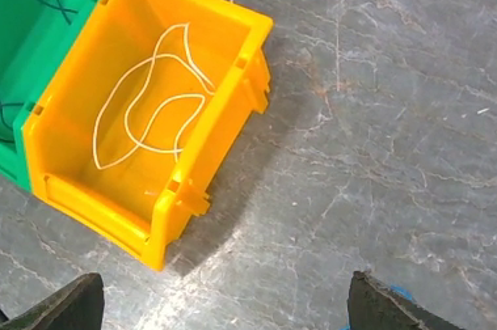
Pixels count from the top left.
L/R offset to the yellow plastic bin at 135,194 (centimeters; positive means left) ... 7.0
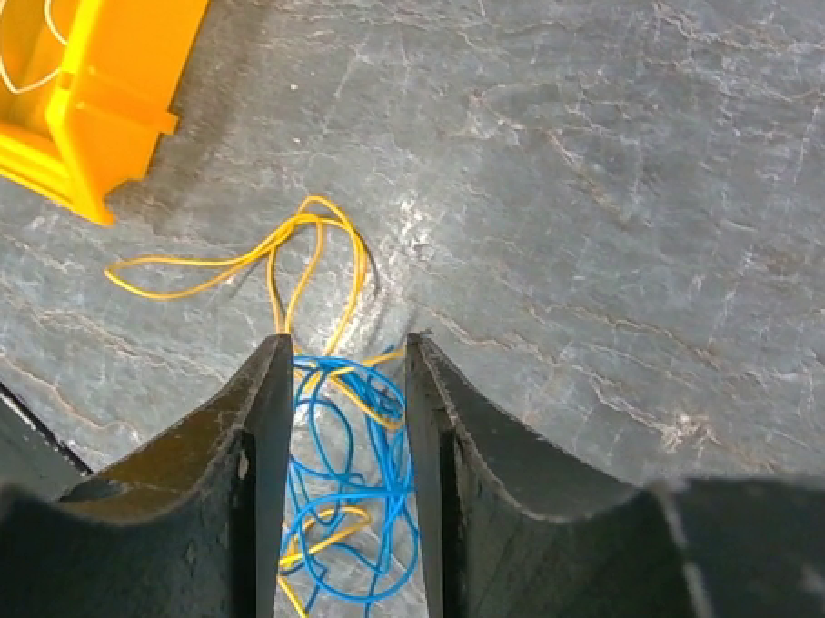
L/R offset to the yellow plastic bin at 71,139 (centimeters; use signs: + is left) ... 11.1
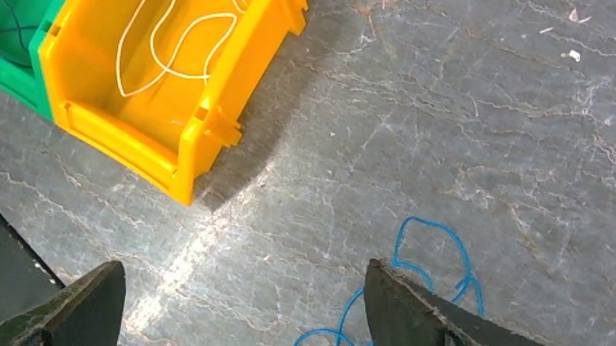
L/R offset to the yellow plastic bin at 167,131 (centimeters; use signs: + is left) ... 5.5
